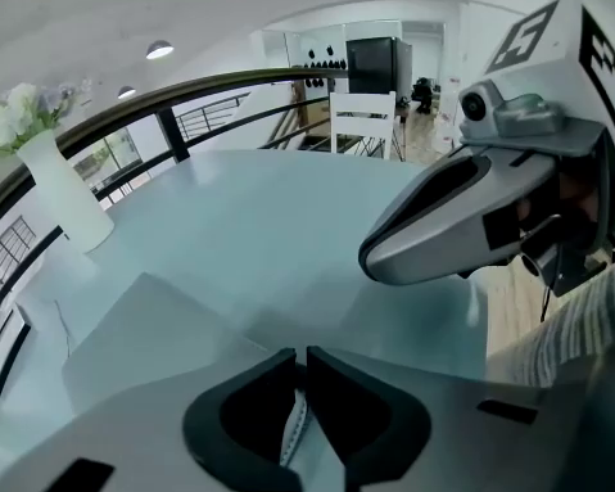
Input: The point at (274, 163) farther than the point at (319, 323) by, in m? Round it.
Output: 0.26m
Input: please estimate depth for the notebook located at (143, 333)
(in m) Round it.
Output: 0.13m
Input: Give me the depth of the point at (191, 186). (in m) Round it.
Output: 0.37m
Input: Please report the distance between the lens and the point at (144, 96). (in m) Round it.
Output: 0.43m
